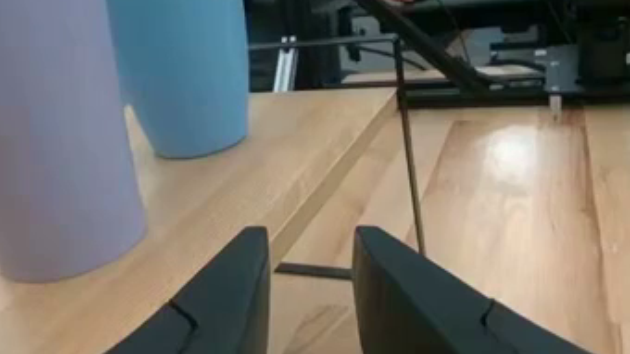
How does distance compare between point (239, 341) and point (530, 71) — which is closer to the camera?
point (239, 341)

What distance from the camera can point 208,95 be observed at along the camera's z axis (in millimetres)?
291

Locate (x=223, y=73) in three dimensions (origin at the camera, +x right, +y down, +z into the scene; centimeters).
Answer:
(-4.6, -5.1, 29.3)

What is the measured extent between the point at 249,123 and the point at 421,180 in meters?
0.29

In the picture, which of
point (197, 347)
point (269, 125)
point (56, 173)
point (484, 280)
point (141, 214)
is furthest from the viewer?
point (484, 280)

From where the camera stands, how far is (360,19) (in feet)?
2.81

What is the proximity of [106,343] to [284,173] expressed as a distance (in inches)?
4.72

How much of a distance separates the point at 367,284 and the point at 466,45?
112.2 cm

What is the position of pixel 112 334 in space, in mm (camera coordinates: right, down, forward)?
(-61, 47, 177)

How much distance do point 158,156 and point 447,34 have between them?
0.98 meters

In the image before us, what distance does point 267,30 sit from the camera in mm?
832

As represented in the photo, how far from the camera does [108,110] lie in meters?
0.21

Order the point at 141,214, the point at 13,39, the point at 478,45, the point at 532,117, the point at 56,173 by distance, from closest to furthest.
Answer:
the point at 13,39 → the point at 56,173 → the point at 141,214 → the point at 532,117 → the point at 478,45

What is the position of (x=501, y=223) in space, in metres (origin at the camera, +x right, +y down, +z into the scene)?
(0.148, 0.036, 0.499)

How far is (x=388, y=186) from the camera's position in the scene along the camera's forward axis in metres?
0.59

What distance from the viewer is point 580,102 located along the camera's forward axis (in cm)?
72.3

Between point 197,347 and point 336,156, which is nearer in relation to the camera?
point 197,347

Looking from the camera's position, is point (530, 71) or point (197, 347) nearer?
point (197, 347)

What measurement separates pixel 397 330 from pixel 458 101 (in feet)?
2.37

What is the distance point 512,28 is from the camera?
1147 millimetres

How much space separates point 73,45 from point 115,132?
0.04 m

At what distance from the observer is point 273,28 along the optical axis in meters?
0.82

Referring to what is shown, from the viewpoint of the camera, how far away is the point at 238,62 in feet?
0.99
